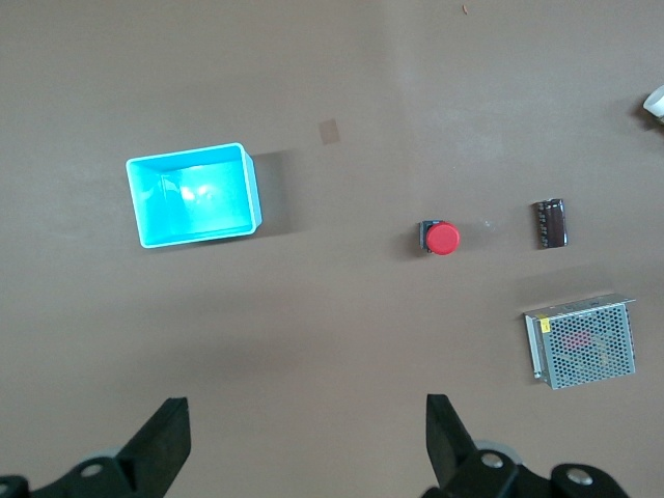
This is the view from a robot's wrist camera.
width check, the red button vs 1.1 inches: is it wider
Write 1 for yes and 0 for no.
1
